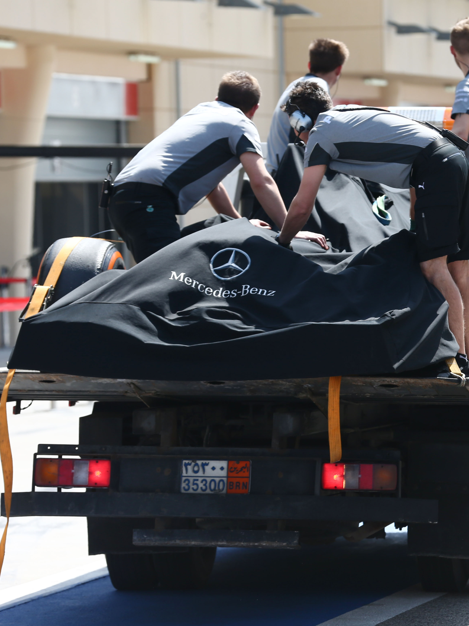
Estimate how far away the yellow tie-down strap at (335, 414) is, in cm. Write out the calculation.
Edge pixels: (334, 376), (335, 462)
Real span ≈ 34.4 cm
Apparent span = √((335 - 334)² + (462 - 376)²) = 86 px
Focal length ≈ 2760 px
Distance = focal length · real span / apparent span = 2760 · 34.4 / 86 = 1104.0 cm
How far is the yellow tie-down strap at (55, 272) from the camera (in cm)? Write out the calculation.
Edge pixels: (75, 237), (27, 318)
Real span ≈ 43.4 cm
Apparent span = √((75 - 27)² + (318 - 237)²) = 94 px
Distance = focal length · real span / apparent span = 2760 · 43.4 / 94 = 1274.3 cm
